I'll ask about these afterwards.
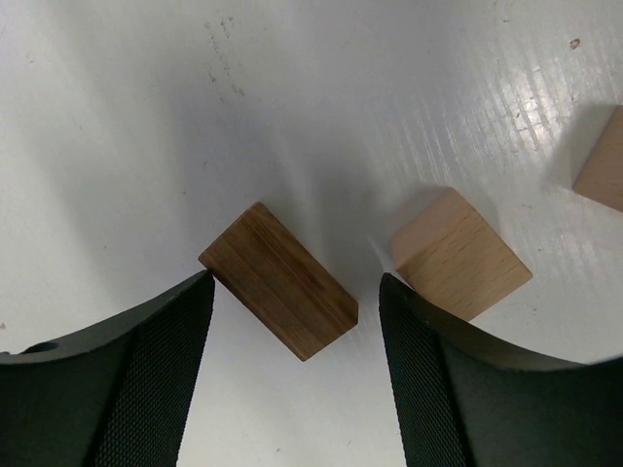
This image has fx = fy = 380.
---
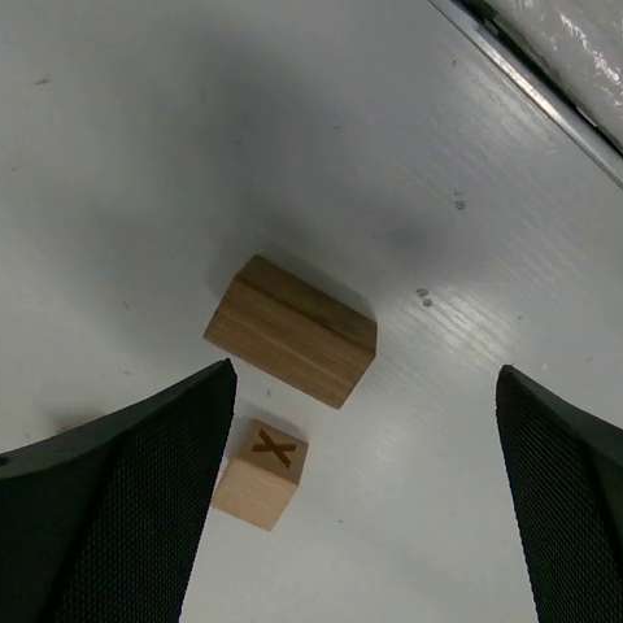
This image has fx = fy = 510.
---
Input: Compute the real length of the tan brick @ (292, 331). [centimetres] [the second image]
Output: 5.9
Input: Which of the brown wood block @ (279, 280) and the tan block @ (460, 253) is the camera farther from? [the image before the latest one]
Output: brown wood block
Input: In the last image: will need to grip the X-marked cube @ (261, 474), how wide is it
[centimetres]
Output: 2.9
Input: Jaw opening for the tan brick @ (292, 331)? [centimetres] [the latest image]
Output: 3.9
